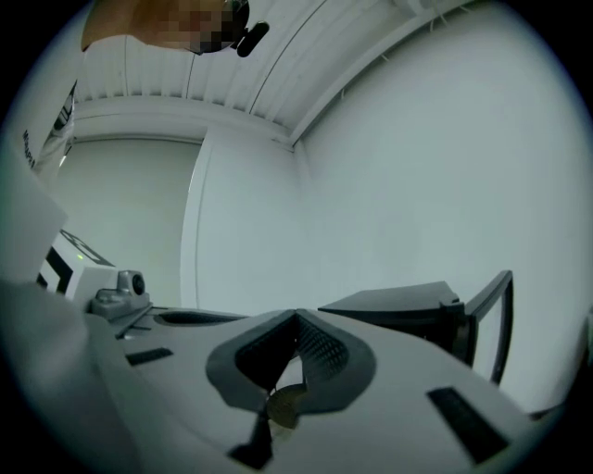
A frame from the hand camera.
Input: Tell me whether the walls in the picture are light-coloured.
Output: Yes, they are.
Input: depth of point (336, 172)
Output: 108.1 centimeters
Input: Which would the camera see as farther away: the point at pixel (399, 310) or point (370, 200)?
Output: point (370, 200)
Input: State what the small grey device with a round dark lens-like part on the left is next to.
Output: It is next to a white box with black markings.
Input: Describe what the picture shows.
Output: A fisheye view shows a plain white room with a ridged ceiling, a pale surface with black gripper-like parts in the foreground, a white box and grey device on the left, a dark angular object on the right, and part of a person at the top left.
